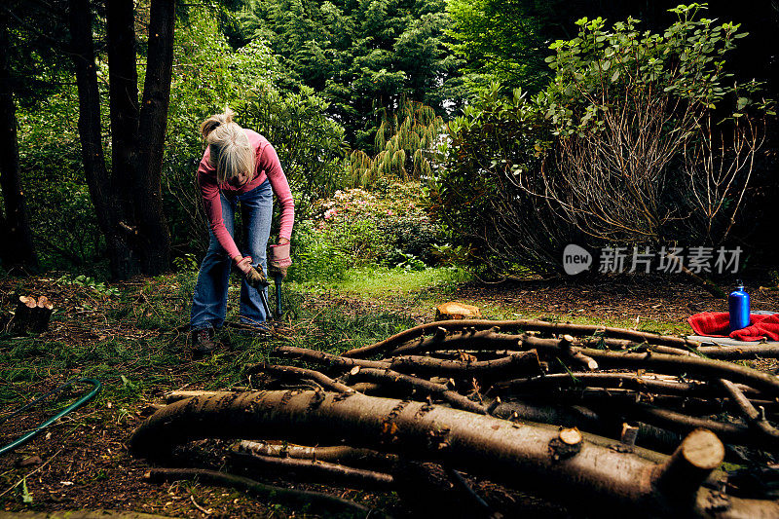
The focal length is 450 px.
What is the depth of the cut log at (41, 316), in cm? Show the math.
Opposite edges: (46, 296), (35, 332)
Real size ≈ 31.0 cm
Apparent size = √((46 - 35)² + (332 - 296)²) = 38 px
Depth = focal length · real size / apparent size = 450 · 31.0 / 38 = 367.1 cm
